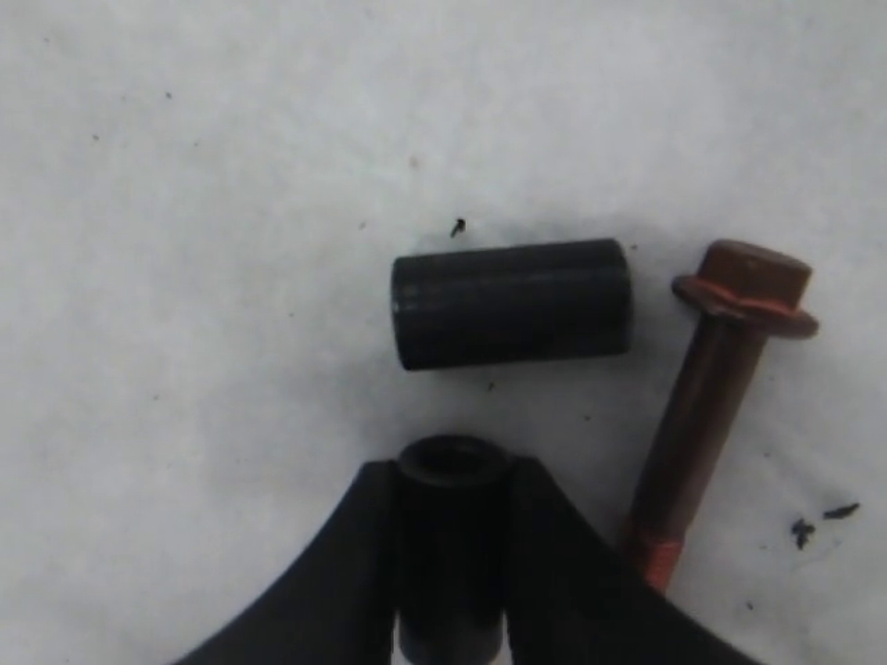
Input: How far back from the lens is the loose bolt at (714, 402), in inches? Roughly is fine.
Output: 4 in.
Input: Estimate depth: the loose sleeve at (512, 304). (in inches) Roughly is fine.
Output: 4 in.
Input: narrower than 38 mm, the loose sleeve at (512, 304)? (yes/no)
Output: Yes.
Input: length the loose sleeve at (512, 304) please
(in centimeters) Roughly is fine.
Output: 4 cm.
